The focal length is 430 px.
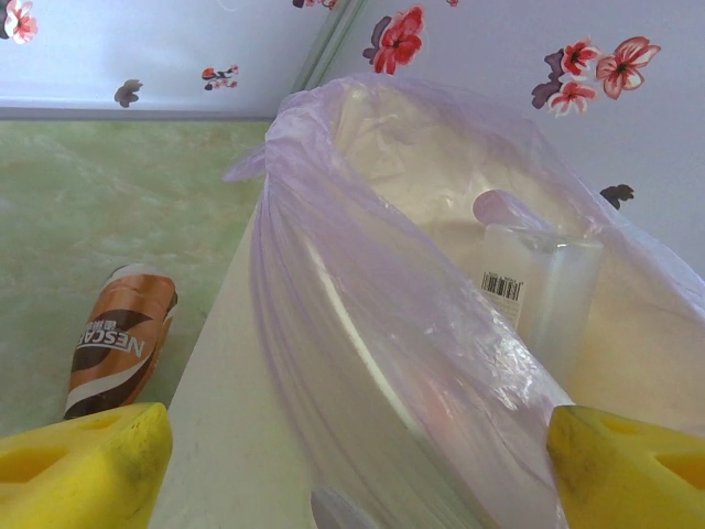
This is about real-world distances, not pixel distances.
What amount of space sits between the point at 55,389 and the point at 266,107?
0.58m

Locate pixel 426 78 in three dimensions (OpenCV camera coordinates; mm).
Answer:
(115, -286, 666)

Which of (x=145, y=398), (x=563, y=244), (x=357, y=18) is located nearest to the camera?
(x=563, y=244)

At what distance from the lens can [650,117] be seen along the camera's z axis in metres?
0.52

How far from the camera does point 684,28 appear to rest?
48.7 centimetres

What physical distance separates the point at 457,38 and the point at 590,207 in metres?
0.48

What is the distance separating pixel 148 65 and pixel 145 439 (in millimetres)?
590

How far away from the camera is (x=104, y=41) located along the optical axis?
0.49 metres

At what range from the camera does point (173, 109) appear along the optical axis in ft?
2.04

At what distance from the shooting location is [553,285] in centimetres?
23.9

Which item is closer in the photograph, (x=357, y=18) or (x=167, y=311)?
(x=167, y=311)

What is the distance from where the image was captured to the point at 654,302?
9.57 inches

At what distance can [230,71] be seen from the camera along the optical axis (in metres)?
0.65

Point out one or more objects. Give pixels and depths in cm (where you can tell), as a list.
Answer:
- brown Nescafe-labelled container [117,345]: 30.8 cm
- clear bottle [542,289]

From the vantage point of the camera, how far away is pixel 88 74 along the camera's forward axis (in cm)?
50.6

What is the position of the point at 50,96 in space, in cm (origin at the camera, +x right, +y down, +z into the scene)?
(-34.8, -19.3, 49.3)

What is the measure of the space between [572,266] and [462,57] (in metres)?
0.50

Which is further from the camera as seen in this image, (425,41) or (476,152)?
(425,41)
